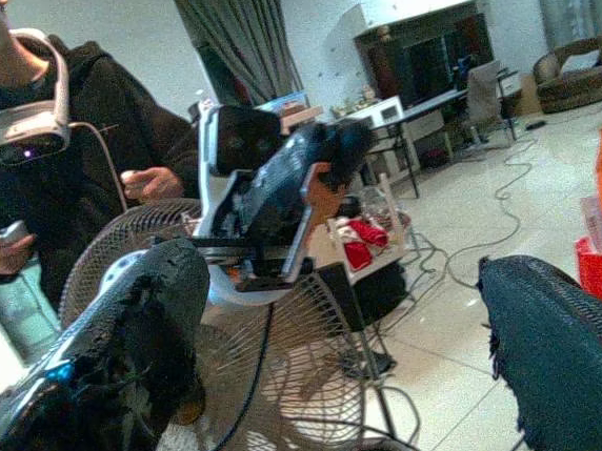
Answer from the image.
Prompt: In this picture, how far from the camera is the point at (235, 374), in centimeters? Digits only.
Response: 54.1

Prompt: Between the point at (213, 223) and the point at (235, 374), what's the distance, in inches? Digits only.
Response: 14.3

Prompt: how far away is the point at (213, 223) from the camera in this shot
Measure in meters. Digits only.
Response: 0.236

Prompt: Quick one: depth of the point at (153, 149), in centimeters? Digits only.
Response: 88.4

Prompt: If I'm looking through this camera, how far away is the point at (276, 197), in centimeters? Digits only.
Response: 18.1

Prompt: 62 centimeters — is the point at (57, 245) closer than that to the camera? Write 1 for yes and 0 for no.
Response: 0

